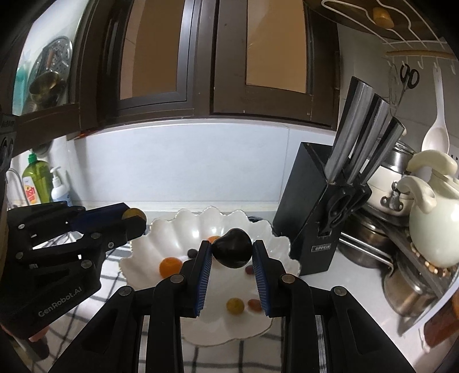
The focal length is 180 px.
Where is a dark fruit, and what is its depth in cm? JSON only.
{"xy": [231, 249], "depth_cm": 11.5}
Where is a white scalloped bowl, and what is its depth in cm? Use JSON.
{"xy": [172, 237], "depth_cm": 34.3}
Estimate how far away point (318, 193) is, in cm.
21.8
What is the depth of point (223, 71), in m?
0.34
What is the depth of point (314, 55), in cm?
32.5
